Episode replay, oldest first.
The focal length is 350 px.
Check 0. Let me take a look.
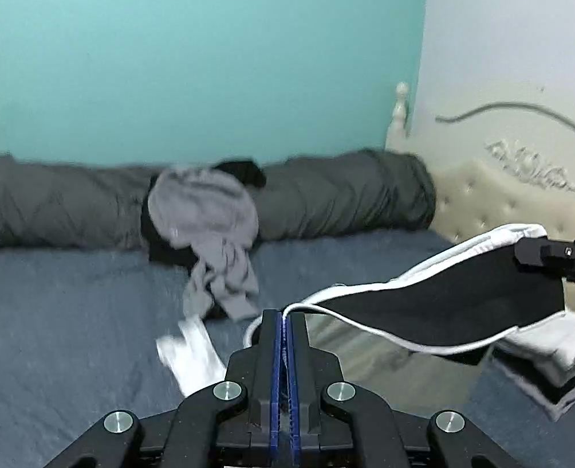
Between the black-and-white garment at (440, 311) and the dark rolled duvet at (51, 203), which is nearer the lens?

the black-and-white garment

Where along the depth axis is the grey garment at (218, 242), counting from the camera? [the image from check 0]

0.975 m

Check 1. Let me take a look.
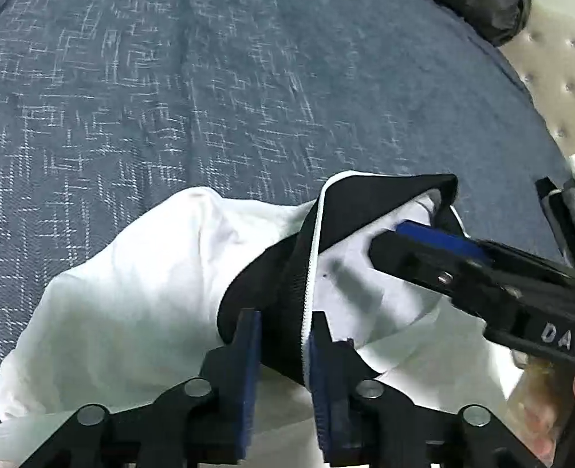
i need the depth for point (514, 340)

0.103 m

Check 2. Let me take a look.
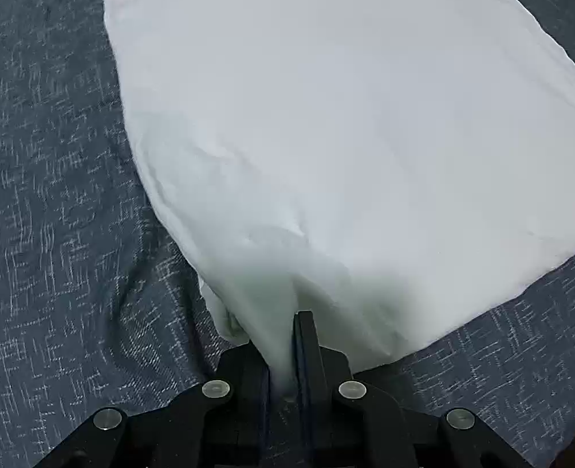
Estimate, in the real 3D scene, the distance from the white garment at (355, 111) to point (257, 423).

0.173 m

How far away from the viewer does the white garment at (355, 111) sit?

0.193 m

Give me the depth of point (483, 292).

0.176 m

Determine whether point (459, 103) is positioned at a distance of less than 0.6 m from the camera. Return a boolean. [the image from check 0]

false

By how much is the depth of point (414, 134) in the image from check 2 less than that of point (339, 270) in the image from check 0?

0.871 m

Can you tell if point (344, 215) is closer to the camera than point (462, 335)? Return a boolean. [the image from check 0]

false

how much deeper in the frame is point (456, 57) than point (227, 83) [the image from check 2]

0.031 m

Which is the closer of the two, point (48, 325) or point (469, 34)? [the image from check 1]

point (48, 325)

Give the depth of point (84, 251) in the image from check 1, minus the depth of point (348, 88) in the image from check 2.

-0.067 m

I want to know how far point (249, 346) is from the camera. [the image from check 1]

0.093 m

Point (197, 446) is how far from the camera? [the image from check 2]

0.059 m

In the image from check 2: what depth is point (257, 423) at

0.071 m

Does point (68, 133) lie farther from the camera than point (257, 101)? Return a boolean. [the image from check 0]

false

